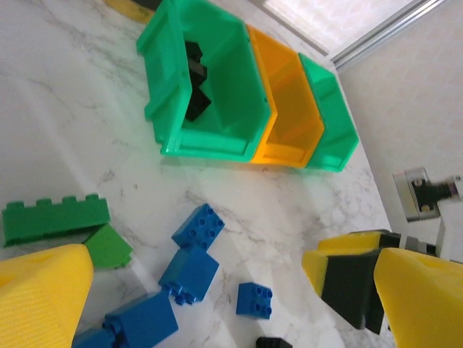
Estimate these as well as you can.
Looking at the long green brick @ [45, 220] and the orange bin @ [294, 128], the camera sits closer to the long green brick.
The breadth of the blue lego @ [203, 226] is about 0.046 meters.
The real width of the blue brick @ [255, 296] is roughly 0.035 meters.
